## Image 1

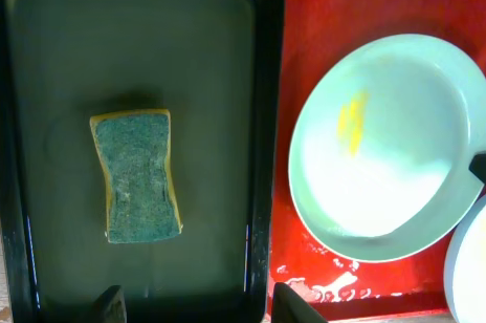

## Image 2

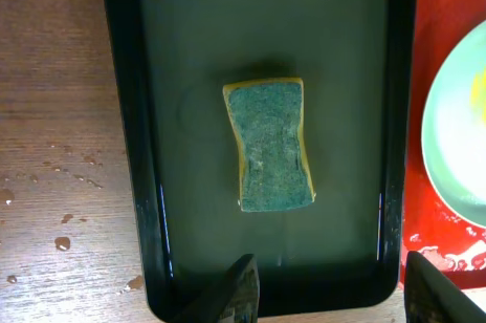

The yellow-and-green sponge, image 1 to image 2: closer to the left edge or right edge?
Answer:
right edge
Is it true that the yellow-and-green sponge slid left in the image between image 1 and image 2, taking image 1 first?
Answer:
no
